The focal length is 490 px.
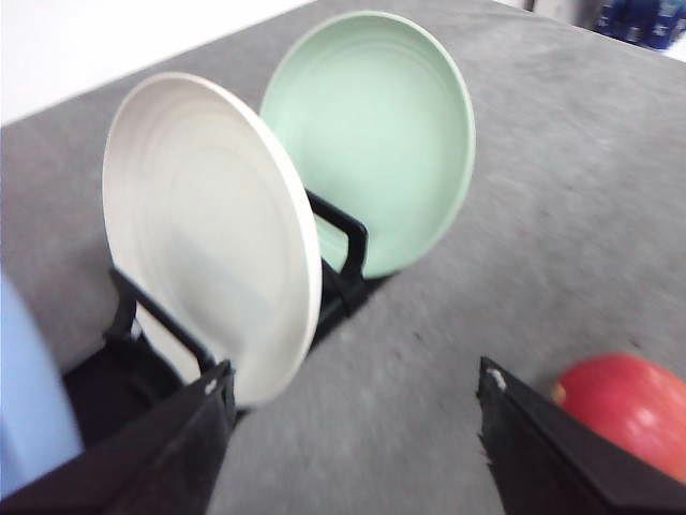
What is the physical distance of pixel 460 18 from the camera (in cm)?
80.2

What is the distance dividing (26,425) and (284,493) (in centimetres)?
18.0

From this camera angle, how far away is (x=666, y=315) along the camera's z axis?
1.328ft

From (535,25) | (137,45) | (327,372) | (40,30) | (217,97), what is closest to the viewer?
(217,97)

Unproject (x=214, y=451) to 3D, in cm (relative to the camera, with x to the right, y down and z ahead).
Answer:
(-3.2, 4.3, 10.9)

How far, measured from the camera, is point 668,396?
280mm

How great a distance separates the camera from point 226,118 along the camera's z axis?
0.29m

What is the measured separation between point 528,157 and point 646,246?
0.16 m

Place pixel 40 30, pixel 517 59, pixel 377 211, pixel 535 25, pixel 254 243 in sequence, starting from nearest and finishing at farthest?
pixel 254 243, pixel 377 211, pixel 40 30, pixel 517 59, pixel 535 25

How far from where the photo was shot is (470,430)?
33.6cm

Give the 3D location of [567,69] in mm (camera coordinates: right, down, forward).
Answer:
(297, -265, 691)

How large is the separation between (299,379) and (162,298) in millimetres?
118

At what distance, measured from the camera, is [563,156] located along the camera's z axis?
553mm

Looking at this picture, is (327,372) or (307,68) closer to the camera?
(327,372)

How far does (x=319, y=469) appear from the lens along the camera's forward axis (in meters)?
0.32

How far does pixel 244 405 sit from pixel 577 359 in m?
0.25

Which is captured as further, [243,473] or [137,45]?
[137,45]

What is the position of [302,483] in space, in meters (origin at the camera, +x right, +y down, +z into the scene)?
(-0.035, 0.145, 0.313)

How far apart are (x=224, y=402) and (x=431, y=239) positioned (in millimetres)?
265

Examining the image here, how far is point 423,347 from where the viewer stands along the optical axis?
1.252 ft

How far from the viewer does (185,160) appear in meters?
0.33

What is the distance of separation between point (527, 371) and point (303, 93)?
0.29 metres
